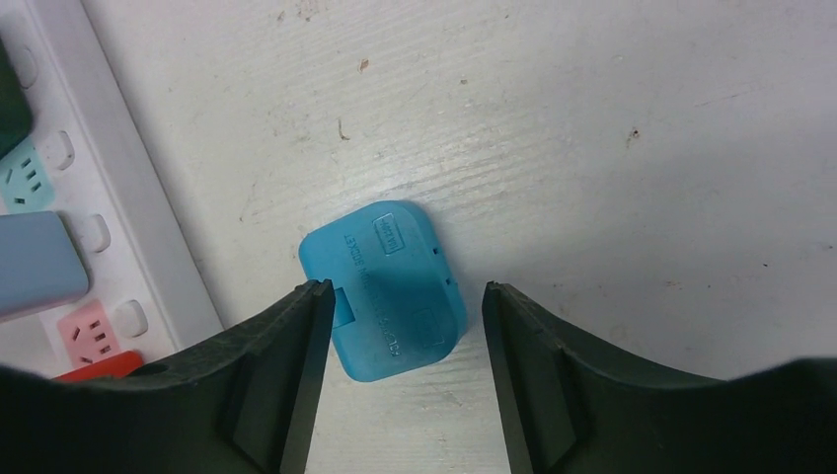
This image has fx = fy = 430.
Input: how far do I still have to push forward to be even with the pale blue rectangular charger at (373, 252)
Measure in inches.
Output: Roughly 0.7 inches
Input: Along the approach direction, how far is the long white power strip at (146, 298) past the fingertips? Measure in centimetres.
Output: Roughly 1.7 centimetres
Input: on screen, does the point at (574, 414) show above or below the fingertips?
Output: Below
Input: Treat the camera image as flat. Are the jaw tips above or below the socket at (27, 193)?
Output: Below
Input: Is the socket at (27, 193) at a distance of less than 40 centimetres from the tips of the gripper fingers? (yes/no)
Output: Yes
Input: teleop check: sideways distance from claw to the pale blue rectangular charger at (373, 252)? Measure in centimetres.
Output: 1.3 centimetres left
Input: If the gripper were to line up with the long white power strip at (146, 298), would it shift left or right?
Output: Left
